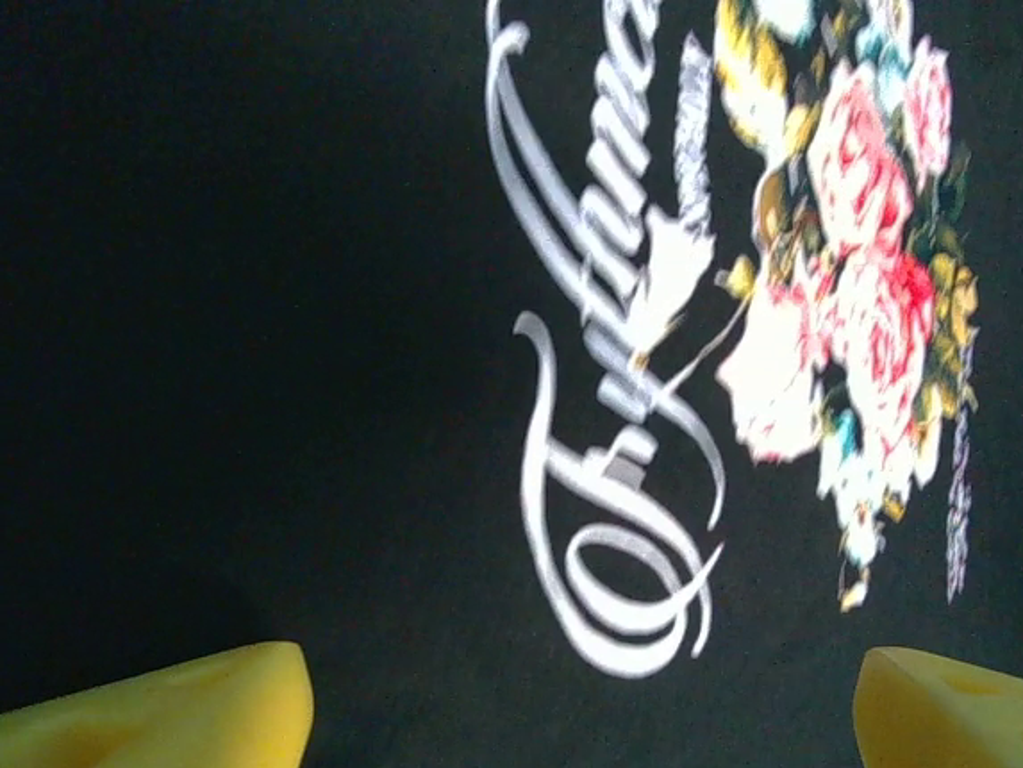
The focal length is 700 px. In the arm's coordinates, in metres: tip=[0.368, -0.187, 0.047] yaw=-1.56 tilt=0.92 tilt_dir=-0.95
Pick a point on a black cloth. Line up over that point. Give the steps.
Black cloth: pixel (272, 263)
Where the gripper would land: (437, 633)
Offset right in the image ≈ -0.028 m
Offset up in the image ≈ 0.057 m
Image right, in the arm's axes = (cos(yaw), sin(yaw)) = (cos(-1.56), sin(-1.56)) = (0.011, -1.000)
Image up, in the arm's axes = (-sin(yaw), cos(yaw)) = (1.000, 0.011)
Move = offset right · image right + offset up · image up = -0.028 · (0.011, -1.000) + 0.057 · (1.000, 0.011) = (0.057, 0.029) m
New position = tip + move = (0.368, -0.187) + (0.057, 0.029) = (0.425, -0.158) m
Distance to move = √(0.057² + 0.029²) = 0.064 m
Lined up to begin with (within 0.02 m)? 0.064 ≥ 0.02, so no
